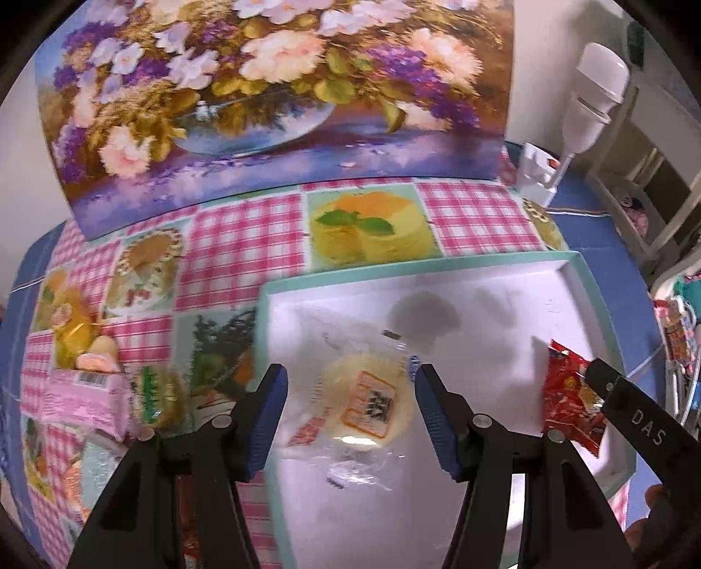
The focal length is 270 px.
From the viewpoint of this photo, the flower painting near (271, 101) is 19.8 cm away.
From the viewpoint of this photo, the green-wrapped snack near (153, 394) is 15.2 cm away.
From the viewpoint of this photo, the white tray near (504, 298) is 20.3 cm away.
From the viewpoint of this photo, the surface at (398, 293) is 20.5 cm away.
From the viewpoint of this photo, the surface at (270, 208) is 25.7 cm away.
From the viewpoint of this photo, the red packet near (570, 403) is 12.6 cm away.
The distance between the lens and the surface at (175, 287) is 21.7 cm.
